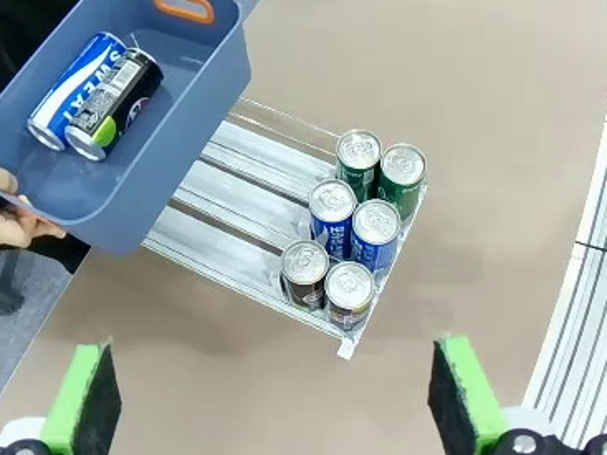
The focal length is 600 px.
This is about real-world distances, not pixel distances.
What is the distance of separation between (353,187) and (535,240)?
0.274 metres

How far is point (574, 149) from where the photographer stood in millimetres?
814

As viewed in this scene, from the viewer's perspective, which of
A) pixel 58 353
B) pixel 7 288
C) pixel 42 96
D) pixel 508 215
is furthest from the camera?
pixel 7 288

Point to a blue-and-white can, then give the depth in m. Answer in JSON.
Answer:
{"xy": [70, 88], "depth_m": 0.582}

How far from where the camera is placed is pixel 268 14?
93.2cm

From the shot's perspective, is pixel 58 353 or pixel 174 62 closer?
pixel 174 62

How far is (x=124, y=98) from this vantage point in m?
0.587

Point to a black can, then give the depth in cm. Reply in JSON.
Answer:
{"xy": [118, 96], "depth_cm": 58.3}

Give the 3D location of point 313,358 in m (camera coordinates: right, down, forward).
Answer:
(0.013, 0.161, 0.719)

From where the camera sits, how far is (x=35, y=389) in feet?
2.330

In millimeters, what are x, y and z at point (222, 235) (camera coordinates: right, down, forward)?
(-106, 12, 777)

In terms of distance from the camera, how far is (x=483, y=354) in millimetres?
710

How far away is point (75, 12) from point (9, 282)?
4.394 ft

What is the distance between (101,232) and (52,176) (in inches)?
5.18

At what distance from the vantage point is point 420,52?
0.889 meters

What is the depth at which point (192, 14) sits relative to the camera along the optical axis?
2.089 ft

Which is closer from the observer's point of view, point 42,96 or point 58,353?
point 42,96

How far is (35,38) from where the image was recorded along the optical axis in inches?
25.06

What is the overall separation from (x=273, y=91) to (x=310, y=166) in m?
0.142
